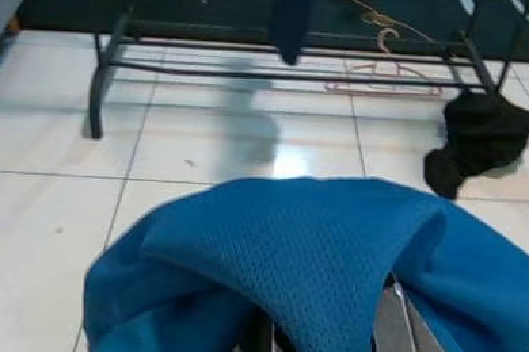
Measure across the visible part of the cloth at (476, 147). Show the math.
True span ≈ 22.1 cm
Opposite edges: (464, 180), (498, 94)
Span in the image = √((498 − 464)² + (180 − 94)²) = 92 px
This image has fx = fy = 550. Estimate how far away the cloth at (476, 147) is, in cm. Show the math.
Depth = focal length × true span ÷ span in the image = 550 × 22.1 ÷ 92 = 132.1 cm
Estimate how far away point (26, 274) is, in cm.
100.5
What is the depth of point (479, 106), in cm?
127.6
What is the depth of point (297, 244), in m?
0.08
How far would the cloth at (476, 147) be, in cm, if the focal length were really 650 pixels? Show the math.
Depth = focal length × true span ÷ span in the image = 650 × 22.1 ÷ 92 = 156.1 cm
